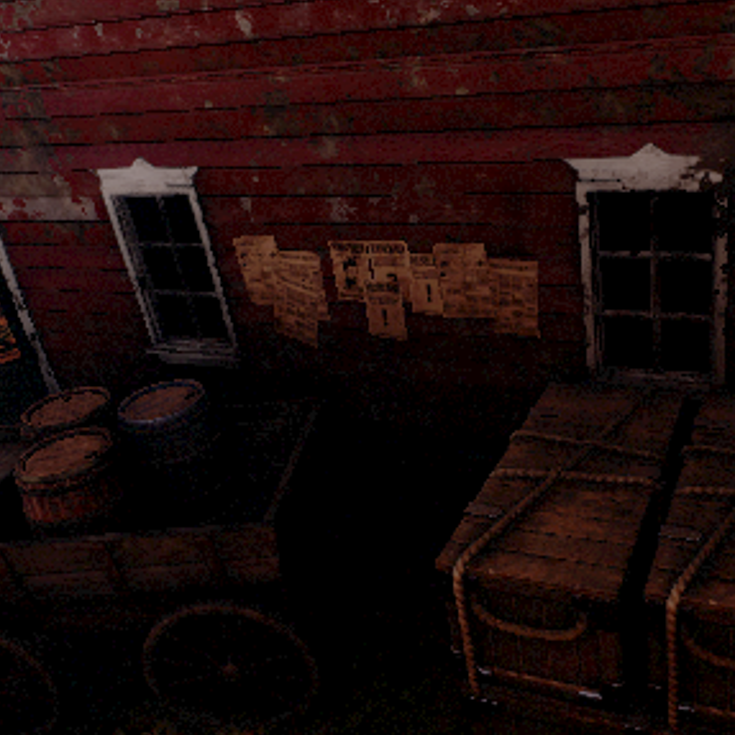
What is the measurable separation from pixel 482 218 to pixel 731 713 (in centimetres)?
341

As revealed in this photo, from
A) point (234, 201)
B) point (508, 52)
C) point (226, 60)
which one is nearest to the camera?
point (508, 52)

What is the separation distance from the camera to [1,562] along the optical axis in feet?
18.0

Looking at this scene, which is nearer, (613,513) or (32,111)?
(613,513)

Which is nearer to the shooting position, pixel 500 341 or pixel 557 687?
pixel 557 687

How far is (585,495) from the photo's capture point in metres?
4.50

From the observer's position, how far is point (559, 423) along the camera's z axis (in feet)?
17.2

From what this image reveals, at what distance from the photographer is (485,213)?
5.56 meters

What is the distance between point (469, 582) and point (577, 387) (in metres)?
1.96

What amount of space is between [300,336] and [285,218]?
3.26ft

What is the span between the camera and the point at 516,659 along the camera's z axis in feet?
14.4

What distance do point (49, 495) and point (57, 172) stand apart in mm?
3136

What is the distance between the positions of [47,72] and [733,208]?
5.31 m

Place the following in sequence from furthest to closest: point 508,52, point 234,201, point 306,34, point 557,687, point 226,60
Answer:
point 234,201, point 226,60, point 306,34, point 508,52, point 557,687

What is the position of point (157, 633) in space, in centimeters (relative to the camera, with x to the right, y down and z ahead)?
(-129, 170, 550)

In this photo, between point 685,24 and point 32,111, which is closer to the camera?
point 685,24

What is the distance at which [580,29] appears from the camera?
4726mm

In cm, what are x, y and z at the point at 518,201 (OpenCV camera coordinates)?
(104, -111, 540)

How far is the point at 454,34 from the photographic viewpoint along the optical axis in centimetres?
512

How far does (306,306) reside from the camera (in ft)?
21.9

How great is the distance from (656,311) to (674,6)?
189 cm

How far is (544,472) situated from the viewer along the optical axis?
4709mm

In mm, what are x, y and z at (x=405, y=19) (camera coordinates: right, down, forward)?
(278, -2194, 5222)
